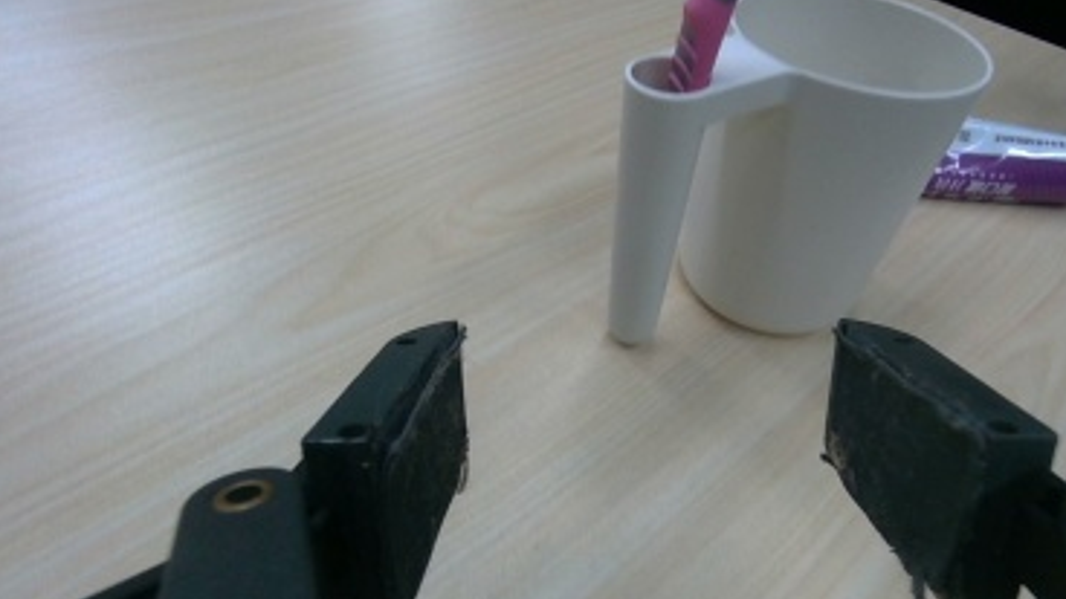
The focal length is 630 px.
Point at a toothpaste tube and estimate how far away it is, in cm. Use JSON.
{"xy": [1012, 163], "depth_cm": 28.9}
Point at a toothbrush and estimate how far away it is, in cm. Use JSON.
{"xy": [714, 1], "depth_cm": 13.8}
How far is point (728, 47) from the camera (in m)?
0.166
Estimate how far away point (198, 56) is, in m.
0.331
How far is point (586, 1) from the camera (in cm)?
42.7
